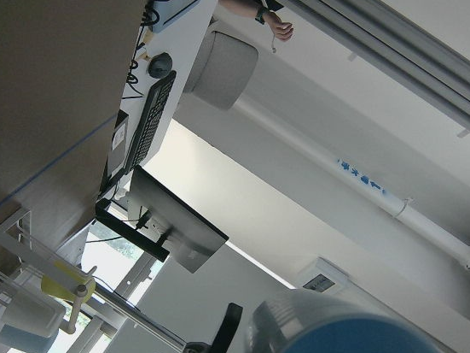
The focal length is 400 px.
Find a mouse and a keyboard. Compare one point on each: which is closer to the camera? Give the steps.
Mouse: pixel (159, 68), depth ≈ 110.7 cm
Keyboard: pixel (159, 92), depth ≈ 126.1 cm
Comparison: 110.7 < 126.1
Closer to the camera: mouse
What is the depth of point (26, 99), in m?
0.499
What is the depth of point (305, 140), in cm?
254.7
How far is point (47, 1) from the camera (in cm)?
42.2
